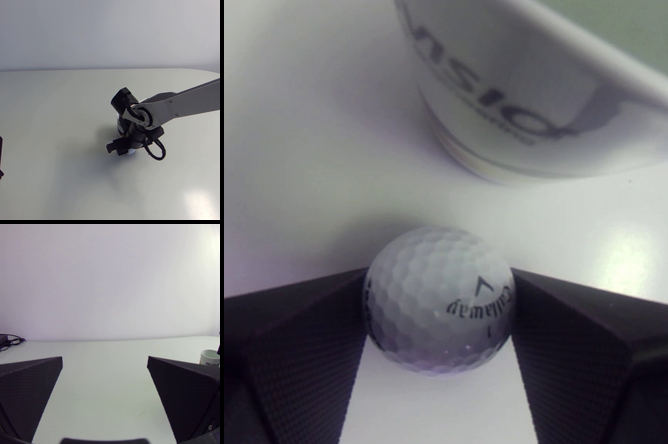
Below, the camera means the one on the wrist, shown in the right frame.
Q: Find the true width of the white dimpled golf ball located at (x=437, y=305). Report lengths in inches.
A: 1.9 in
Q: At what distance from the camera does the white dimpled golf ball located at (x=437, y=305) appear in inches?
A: 4.0 in
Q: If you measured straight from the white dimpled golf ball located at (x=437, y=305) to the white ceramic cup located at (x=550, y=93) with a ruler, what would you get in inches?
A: 3.2 in
